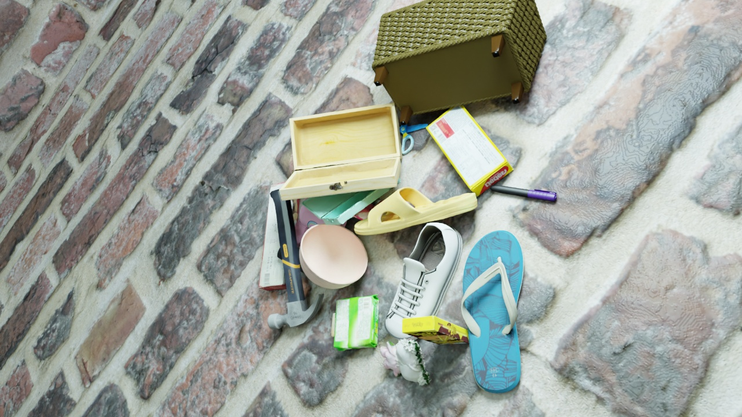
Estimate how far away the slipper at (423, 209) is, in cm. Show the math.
Opposite edges: (354, 226), (476, 196)
True size across the view ≈ 25.8 cm
Size in the image = √((476 - 354)² + (226 - 196)²) = 126 px
Focal length ≈ 530 px
Depth = focal length × true size / size in the image = 530 × 25.8 / 126 = 108.5 cm
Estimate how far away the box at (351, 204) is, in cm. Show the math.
Opposite edges: (301, 202), (388, 191)
True size across the view ≈ 19.0 cm
Size in the image = √((388 - 301)² + (202 - 191)²) = 88 px
Depth = focal length × true size / size in the image = 530 × 19.0 / 88 = 114.4 cm
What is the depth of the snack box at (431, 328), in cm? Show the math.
Opposite edges: (402, 319), (468, 340)
True size across the view ≈ 12.2 cm
Size in the image = √((468 - 402)² + (340 - 319)²) = 69 px
Depth = focal length × true size / size in the image = 530 × 12.2 / 69 = 93.7 cm
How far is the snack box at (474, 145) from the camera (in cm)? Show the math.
Opposite edges: (442, 113), (495, 183)
True size across the view ≈ 18.2 cm
Size in the image = √((495 - 442)² + (183 - 113)²) = 88 px
Depth = focal length × true size / size in the image = 530 × 18.2 / 88 = 109.6 cm
